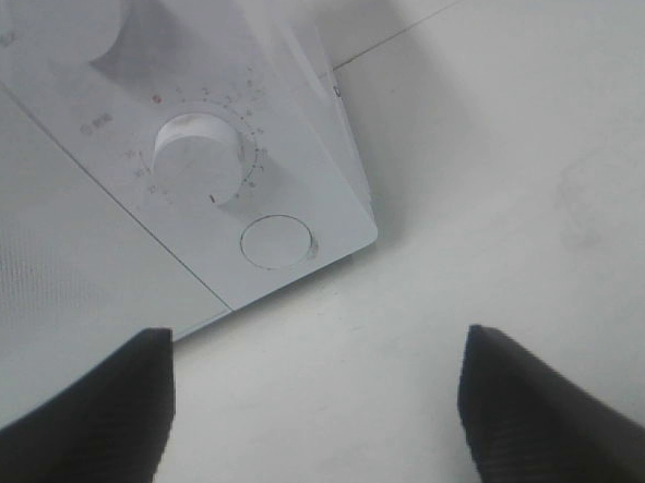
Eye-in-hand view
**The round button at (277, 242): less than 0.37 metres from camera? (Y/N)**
Y.

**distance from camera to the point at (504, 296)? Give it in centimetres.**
24.2 centimetres.

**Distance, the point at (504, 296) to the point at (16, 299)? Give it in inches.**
9.3 inches.

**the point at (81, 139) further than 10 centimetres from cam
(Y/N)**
Y.

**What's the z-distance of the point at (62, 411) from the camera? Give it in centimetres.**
8.3 centimetres.

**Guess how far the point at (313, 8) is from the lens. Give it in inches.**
23.7 inches.

